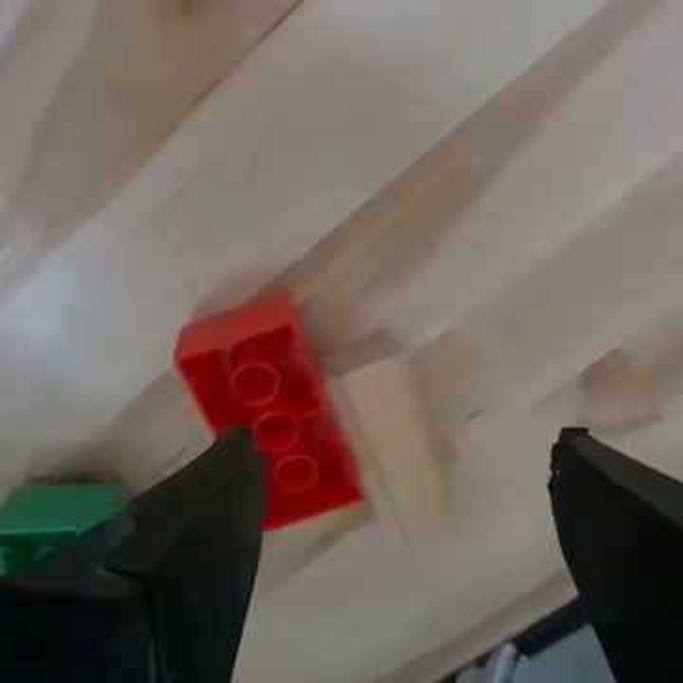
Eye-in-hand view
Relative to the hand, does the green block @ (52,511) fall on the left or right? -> left
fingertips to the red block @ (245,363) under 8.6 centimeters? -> yes
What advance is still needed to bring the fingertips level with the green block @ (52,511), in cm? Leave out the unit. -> 6.0
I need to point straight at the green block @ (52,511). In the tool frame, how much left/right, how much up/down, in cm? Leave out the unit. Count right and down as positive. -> -10.2, 5.4
